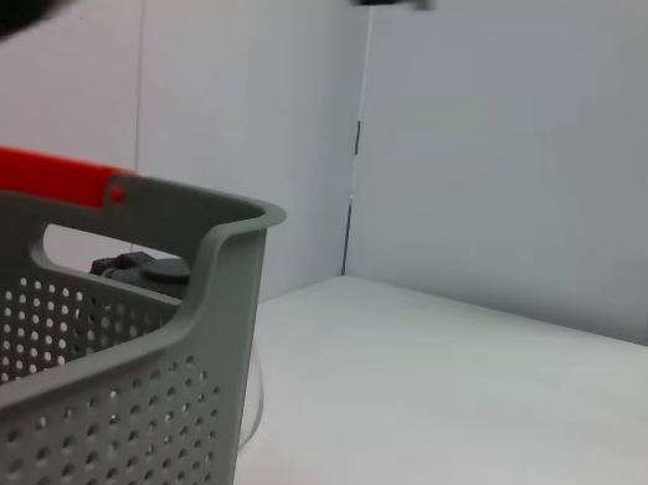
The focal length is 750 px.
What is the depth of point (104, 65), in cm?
58.7
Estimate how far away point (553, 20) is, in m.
0.88
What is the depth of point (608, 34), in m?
0.86
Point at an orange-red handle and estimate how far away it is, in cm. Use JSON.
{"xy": [31, 173], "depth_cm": 43.4}
